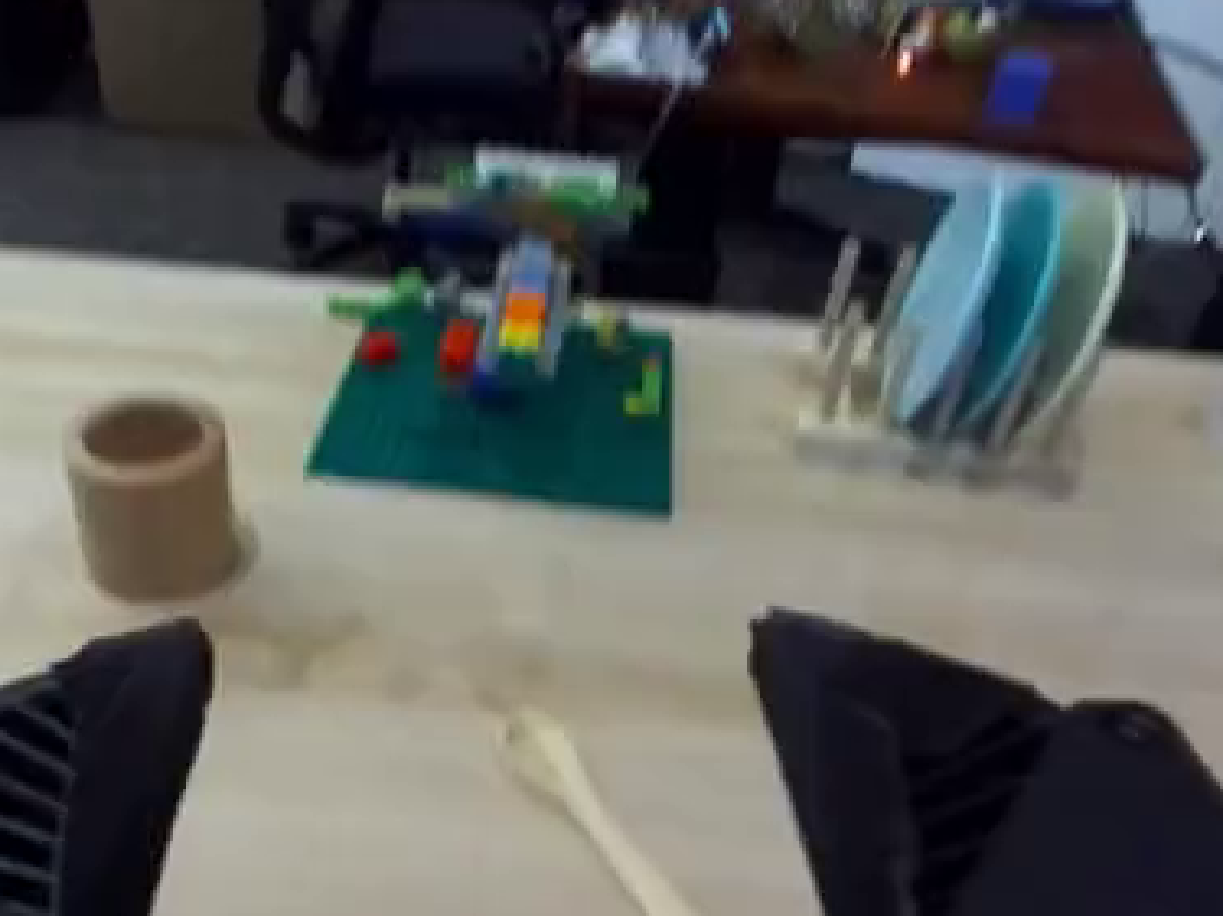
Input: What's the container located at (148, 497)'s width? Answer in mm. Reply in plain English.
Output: The span of the container located at (148, 497) from edge to edge is 56 millimetres.
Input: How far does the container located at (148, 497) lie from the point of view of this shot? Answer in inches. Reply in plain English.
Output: In camera coordinates, the container located at (148, 497) has a depth of 17 inches.
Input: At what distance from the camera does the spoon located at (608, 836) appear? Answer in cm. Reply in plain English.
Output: The z-distance from the camera to the spoon located at (608, 836) is 38 centimetres.
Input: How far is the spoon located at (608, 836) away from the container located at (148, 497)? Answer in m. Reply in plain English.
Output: The spoon located at (608, 836) and the container located at (148, 497) are 0.20 metres apart.
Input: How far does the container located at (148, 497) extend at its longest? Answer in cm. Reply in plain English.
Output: The maximum extent of the container located at (148, 497) is roughly 8 centimetres.
